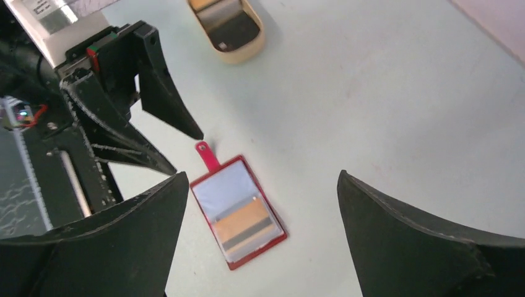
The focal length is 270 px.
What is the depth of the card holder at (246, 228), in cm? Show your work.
True span ≈ 10.3 cm
Edge pixels: (203, 213), (258, 183)
Span in pixels = √((258 - 203)² + (213 - 183)²) = 63 px
Distance from the camera = focal length · true span / span in pixels = 270 · 10.3 / 63 = 44.1 cm
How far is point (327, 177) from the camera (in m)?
0.441
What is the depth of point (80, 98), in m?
0.194
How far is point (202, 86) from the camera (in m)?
0.514
